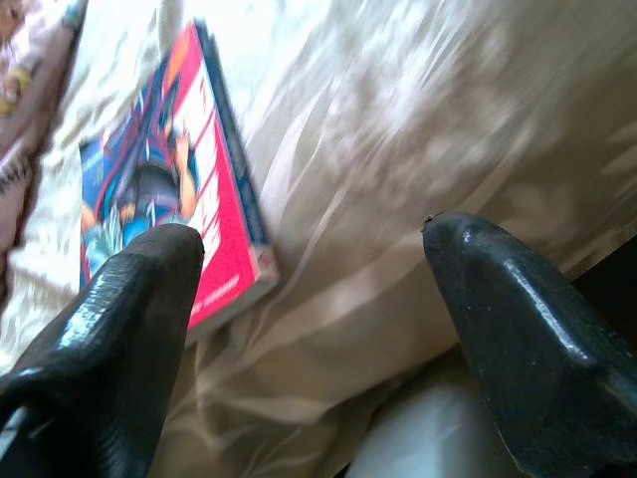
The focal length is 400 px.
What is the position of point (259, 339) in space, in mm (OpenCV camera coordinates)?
(-27, 49, 187)

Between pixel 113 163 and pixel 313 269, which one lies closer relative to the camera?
pixel 313 269

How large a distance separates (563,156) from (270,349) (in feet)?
0.486

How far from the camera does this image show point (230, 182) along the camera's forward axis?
18.8 centimetres

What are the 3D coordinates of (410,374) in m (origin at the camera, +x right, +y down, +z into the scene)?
(0.049, 0.073, 0.205)

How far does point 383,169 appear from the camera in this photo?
0.158 metres

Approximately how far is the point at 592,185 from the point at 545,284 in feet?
0.419

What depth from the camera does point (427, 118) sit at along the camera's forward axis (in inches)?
5.89

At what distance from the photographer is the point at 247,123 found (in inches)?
7.85

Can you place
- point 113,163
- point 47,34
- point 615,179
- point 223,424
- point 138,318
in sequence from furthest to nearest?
point 47,34 → point 113,163 → point 223,424 → point 615,179 → point 138,318

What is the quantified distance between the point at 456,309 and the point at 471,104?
8.9cm

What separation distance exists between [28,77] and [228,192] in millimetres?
432

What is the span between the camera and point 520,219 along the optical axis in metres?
0.163

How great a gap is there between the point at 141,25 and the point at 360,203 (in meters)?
0.312

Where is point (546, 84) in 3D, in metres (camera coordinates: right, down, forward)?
(0.081, -0.053, 0.138)

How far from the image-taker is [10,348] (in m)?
0.352

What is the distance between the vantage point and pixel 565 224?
171 millimetres

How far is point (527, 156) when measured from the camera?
14.9 cm

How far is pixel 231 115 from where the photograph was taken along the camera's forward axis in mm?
210

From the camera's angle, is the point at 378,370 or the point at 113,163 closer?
the point at 378,370

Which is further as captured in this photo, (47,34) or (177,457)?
(47,34)

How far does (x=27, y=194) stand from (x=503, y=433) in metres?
0.517

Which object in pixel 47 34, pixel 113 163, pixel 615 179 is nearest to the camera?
pixel 615 179
